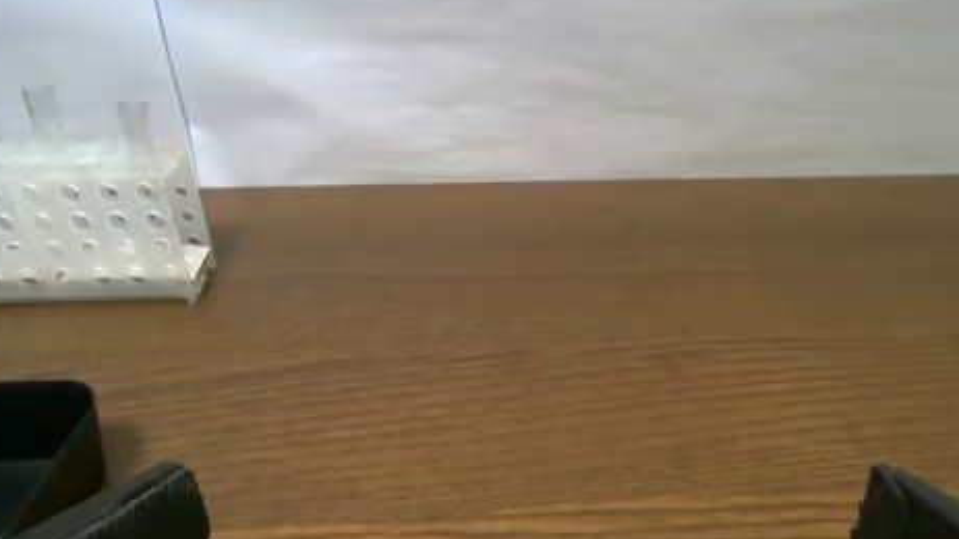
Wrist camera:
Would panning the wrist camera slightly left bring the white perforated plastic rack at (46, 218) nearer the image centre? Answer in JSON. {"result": "yes"}
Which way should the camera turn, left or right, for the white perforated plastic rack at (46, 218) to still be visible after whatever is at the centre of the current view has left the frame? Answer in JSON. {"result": "left"}
